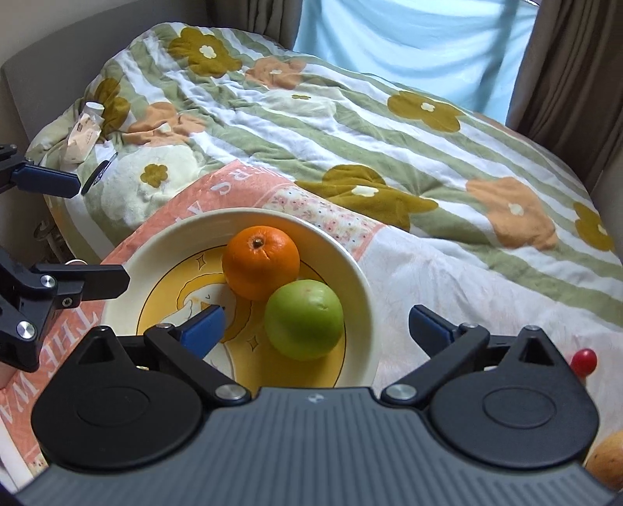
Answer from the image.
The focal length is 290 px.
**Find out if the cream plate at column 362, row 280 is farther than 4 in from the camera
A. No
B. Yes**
B.

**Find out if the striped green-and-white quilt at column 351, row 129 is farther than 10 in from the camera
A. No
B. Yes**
B.

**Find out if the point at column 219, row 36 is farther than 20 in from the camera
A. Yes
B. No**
A.

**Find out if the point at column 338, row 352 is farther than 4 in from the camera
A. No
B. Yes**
B.

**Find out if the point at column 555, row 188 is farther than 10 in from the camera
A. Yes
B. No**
A.

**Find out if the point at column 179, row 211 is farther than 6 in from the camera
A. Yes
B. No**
A.

